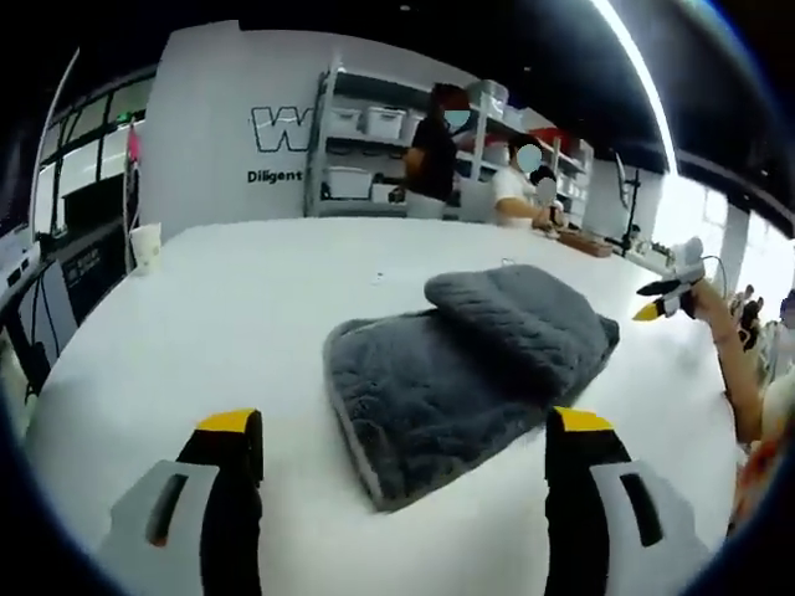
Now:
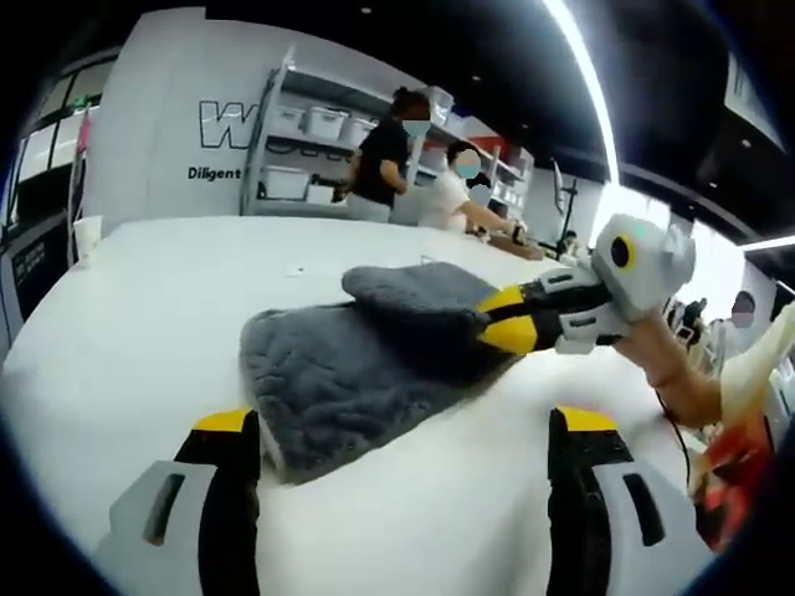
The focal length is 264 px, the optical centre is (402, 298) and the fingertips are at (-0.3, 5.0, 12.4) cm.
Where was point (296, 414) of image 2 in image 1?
[393, 438]
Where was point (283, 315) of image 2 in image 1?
[371, 326]
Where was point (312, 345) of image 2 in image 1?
[404, 360]
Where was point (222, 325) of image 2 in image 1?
[302, 338]
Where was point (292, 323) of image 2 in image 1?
[381, 336]
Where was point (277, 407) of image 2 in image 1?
[374, 431]
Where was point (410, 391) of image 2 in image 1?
[505, 410]
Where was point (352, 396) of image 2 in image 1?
[448, 417]
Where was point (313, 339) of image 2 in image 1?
[404, 353]
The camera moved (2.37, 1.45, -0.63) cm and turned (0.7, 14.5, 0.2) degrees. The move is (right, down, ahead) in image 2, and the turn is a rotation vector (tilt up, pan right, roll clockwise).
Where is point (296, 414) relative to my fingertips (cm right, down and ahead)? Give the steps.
Same point in image 1: (393, 438)
Lens distortion: large, but it mostly cancels out here
With the camera's turn undone = (393, 438) rotated by (-0.7, -14.5, -0.2) degrees = (324, 448)
Disparity in y = 448 - 414 = 34 px
Pixels from centre = 448 - 298 = 150 px
Depth = (focal length * move down - pixels from centre * move ahead) / disparity = (264 * 1.45 - 150 * (-0.63)) / 34 = (382.8 - (-94.5)) / 34 = 477.3 / 34 = 14.0 cm
Right of the camera ≈ -6.5 cm
Down from the camera ≈ 7.0 cm
Offset = (right, down, depth) - fingertips = (-6.5, 7.0, 14.0) - (-0.3, 5.0, 12.4) = (-6.2, 2.0, 1.6) cm
Between the fingers? no
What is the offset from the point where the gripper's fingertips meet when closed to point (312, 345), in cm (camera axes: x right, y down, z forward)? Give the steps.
Same point in image 1: (404, 360)
Lens distortion: too large to triangulate
Depth by eye ≈ 20.5 cm
Right of the camera ≈ -7.4 cm
Down from the camera ≈ 3.9 cm
Offset = (right, down, depth) - fingertips = (-7.4, 3.9, 20.5) - (-0.3, 5.0, 12.4) = (-7.1, -1.1, 8.1) cm
Between the fingers? no
